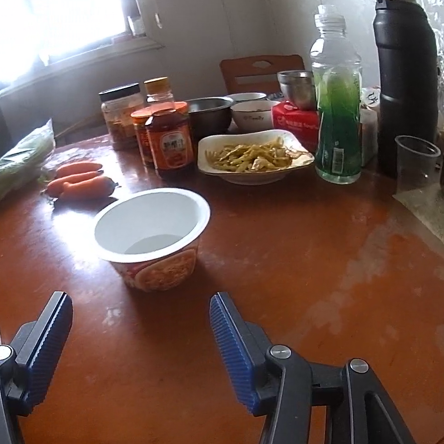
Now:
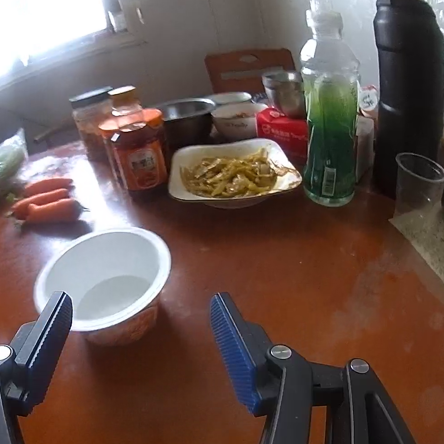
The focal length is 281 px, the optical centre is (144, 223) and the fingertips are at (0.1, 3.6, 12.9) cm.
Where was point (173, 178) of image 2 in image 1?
[199, 159]
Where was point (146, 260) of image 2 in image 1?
[184, 217]
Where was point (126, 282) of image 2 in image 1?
[164, 239]
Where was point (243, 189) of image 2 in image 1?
[263, 168]
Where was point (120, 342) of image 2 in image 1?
[161, 287]
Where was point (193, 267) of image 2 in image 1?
[223, 228]
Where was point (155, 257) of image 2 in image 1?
[195, 212]
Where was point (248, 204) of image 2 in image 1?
[268, 181]
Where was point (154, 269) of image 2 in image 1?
[192, 222]
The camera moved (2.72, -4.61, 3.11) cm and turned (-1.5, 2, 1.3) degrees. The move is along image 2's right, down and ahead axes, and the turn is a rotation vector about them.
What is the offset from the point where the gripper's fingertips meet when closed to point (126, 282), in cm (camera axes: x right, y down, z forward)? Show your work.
Same point in image 1: (164, 239)
Lens distortion: small
Corrected for the turn = (164, 239) rotated by (1.5, -2, -1.3) degrees = (154, 231)
Disparity in y = 231 − 282 = -51 px
Pixels from centre = 231 − 223 = 8 px
Depth = (focal length × move down − pixels from centre × move ahead) / disparity = (281 × (-4.61) − 8 × 3.11) / (-51) = (-1295.41 − 24.88) / (-51) = -1320.29 / (-51) = 25.9 cm
Right of the camera = (x − centre x) × depth / focal length = (126 − 144) × 25.9 / 281 = -1.7 cm
Down from the camera = (y − centre y) × depth / focal length = (282 − 223) × 25.9 / 281 = 5.4 cm
Offset = (right, down, depth) − fingertips = (-1.7, 5.4, 25.9) − (0.1, 3.6, 12.9) = (-1.8, 1.8, 13.0) cm
Is that point where the fingertips would close? no
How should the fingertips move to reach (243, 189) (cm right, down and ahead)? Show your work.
Same point in image 1: (263, 168)
Lens distortion: too large to triangulate
Estimated depth ≈ 31.7 cm
Right of the camera ≈ 11.8 cm
Down from the camera ≈ -4.0 cm
Offset = (right, down, depth) − fingertips = (11.8, -4.0, 31.7) − (0.1, 3.6, 12.9) = (11.7, -7.6, 18.8) cm
Is that point where the fingertips would close? no
